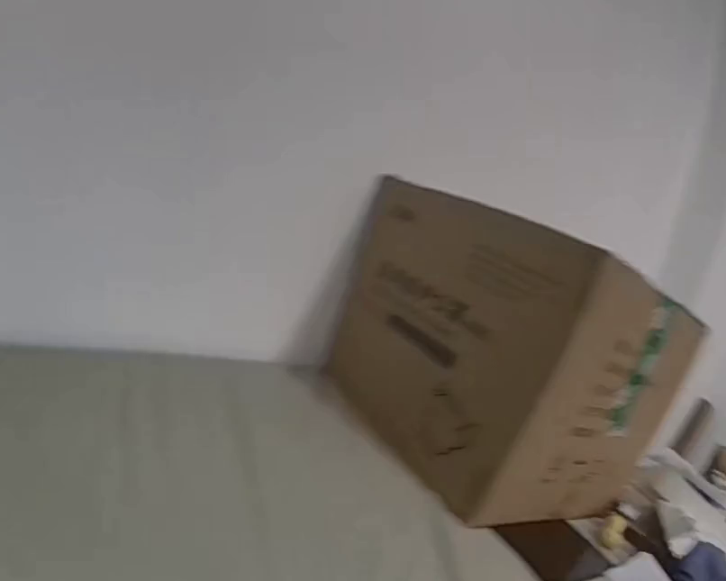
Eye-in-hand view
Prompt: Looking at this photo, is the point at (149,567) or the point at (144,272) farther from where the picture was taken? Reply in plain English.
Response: Between the point at (149,567) and the point at (144,272), the more distant from the lens is the point at (144,272).

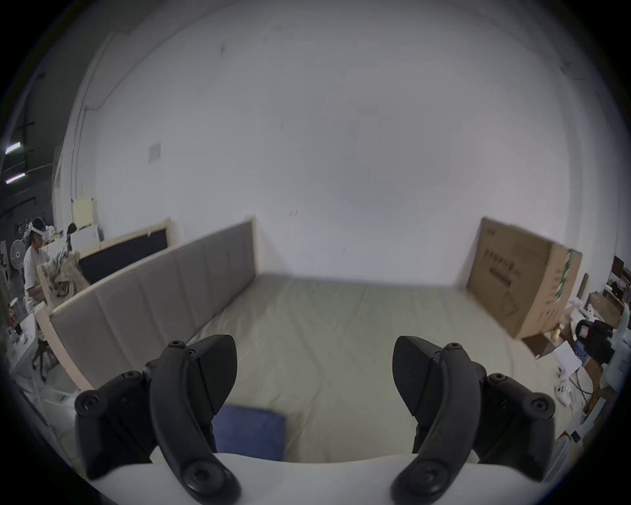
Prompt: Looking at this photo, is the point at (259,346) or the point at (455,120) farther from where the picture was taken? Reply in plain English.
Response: Between the point at (259,346) and the point at (455,120), the more distant from the lens is the point at (455,120).

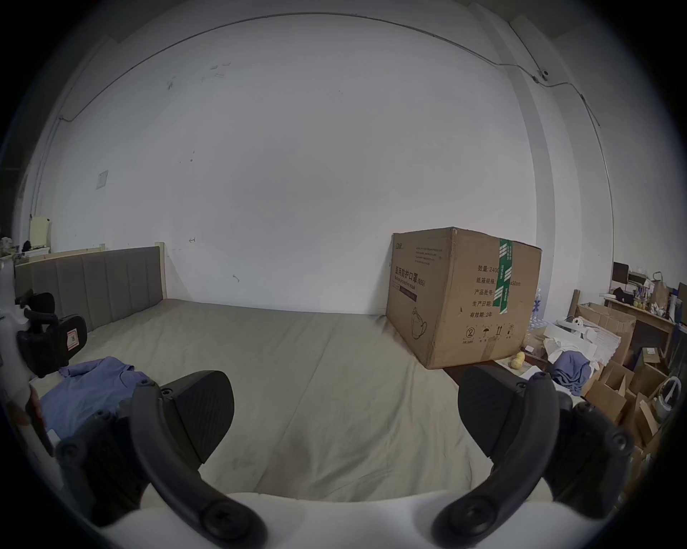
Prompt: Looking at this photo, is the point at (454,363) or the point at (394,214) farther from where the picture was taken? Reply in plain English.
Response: Between the point at (454,363) and the point at (394,214), the more distant from the lens is the point at (394,214).

